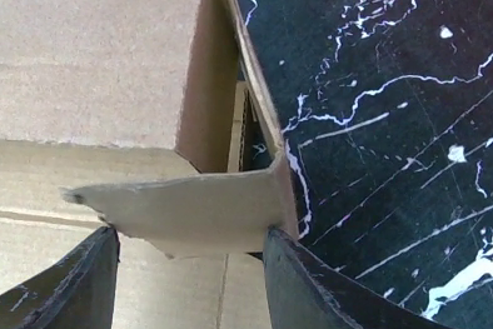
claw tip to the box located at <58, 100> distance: 6.1 cm.
